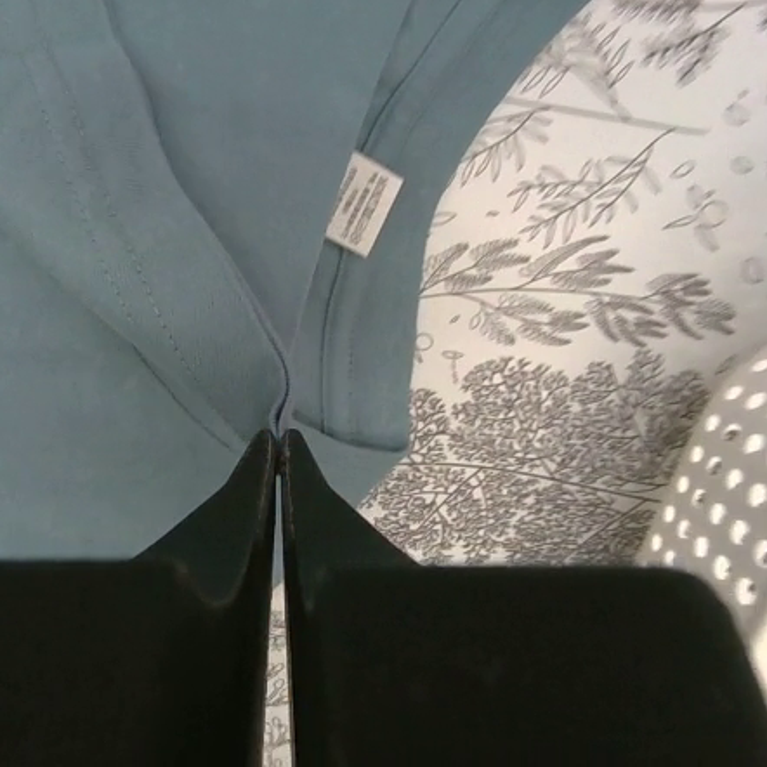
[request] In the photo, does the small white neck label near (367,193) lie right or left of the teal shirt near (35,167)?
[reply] right
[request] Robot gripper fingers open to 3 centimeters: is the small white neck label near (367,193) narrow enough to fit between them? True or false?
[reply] true
